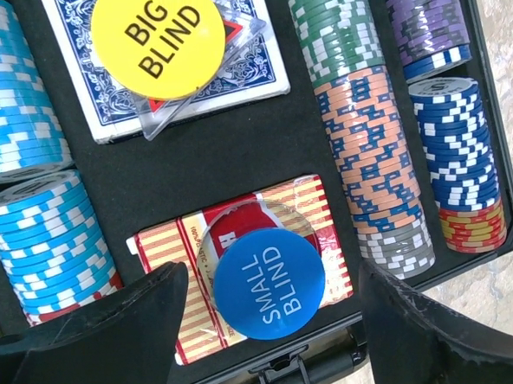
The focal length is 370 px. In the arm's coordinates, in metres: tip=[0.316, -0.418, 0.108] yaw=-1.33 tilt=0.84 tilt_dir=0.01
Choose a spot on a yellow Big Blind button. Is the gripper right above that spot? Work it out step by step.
Yellow Big Blind button: at (157, 32)
Where the gripper would land: (265, 263)
Offset right in the image ≈ -0.044 m
Offset up in the image ≈ 0.092 m
Image right, in the arm's axes = (cos(yaw), sin(yaw)) = (cos(-1.33), sin(-1.33)) = (0.238, -0.971)
Image up, in the arm's axes = (-sin(yaw), cos(yaw)) = (0.971, 0.238)
Move = offset right × image right + offset up × image up = -0.044 × (0.238, -0.971) + 0.092 × (0.971, 0.238) = (0.079, 0.065) m
Goal = tip + move = (0.316, -0.418) + (0.079, 0.065) = (0.395, -0.353) m
Length of the move = √(0.079² + 0.065²) = 0.102 m
Lined up (within 0.02 m)? 0.102 ≥ 0.02, so no
